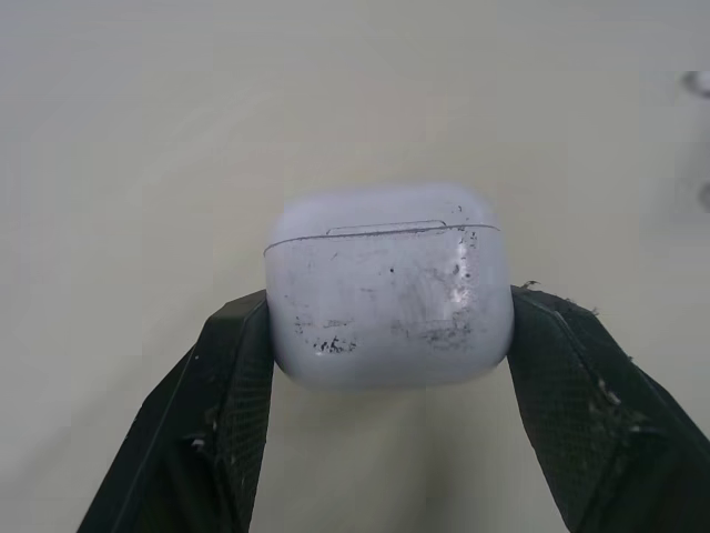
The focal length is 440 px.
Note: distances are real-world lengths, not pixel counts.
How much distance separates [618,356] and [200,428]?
0.063 m

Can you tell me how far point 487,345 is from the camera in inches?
3.24

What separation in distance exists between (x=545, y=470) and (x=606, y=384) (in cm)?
2.5

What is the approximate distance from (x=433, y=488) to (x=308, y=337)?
0.159 ft

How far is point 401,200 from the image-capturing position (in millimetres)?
90

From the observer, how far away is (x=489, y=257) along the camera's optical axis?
0.280 ft

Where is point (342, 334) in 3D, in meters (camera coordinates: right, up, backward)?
(-0.002, -0.014, -0.083)

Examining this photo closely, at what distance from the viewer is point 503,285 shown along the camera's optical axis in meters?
0.086

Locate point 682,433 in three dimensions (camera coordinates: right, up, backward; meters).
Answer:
(0.044, -0.023, -0.057)

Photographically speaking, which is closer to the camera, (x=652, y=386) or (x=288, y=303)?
(x=652, y=386)

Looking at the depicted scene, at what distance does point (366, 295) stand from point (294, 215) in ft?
0.075

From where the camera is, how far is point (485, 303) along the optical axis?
0.083 m

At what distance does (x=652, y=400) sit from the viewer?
6.1 centimetres

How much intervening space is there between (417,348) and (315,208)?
0.035 m

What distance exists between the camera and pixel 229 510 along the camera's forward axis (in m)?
0.065

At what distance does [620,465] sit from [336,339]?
0.159 feet

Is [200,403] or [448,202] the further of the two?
[448,202]

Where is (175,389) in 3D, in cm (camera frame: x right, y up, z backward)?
(-2.6, -1.9, -6.5)

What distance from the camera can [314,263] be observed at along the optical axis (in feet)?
0.281

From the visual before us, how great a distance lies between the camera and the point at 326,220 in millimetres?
88
